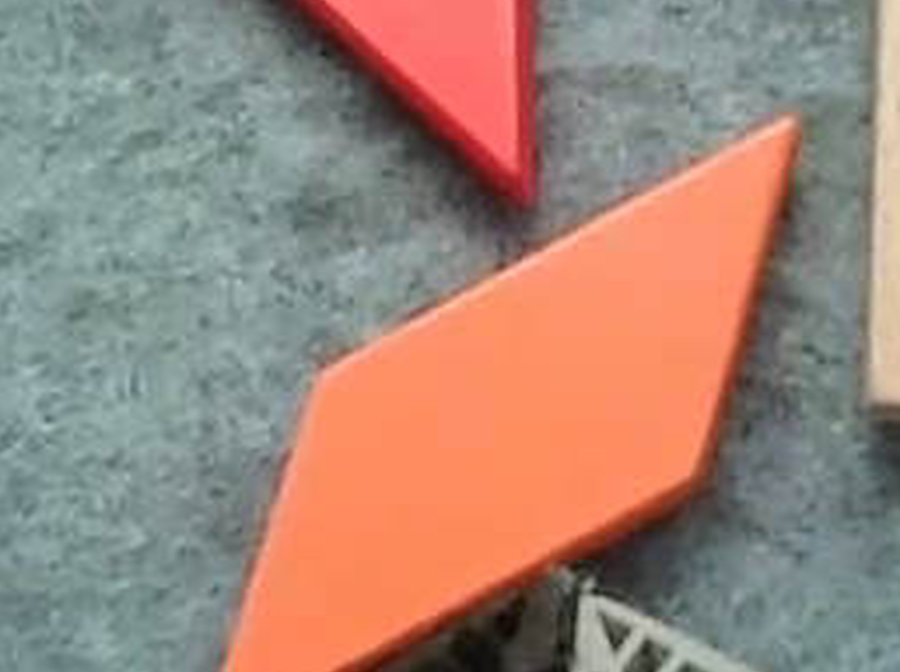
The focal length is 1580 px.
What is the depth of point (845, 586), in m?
0.141
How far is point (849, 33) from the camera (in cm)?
15.1
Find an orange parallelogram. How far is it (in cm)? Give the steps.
Location: (509, 428)
Edges: (433, 309), (571, 557)
Size in pixels = √((571 − 433)² + (557 − 309)²) = 284 px
True size ≈ 2.6 cm
Distance = focal length × true size / size in pixels = 1580 × 2.6 / 284 = 14.5 cm
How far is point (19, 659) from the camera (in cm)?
14.6
